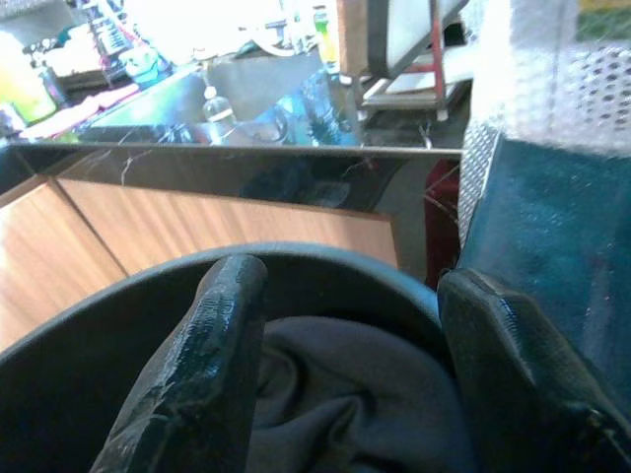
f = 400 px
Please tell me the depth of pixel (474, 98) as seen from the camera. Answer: 0.296 meters.
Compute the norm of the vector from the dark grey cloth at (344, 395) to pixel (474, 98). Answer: 0.238 meters.
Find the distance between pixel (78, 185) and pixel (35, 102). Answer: 0.358 meters.
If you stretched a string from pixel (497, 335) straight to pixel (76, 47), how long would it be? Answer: 1.621 meters.
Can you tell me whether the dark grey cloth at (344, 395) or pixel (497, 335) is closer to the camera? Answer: Pixel (497, 335).
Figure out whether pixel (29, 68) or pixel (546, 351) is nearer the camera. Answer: Pixel (546, 351).
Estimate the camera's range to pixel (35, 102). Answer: 1.165 meters.
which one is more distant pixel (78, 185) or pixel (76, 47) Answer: Pixel (76, 47).
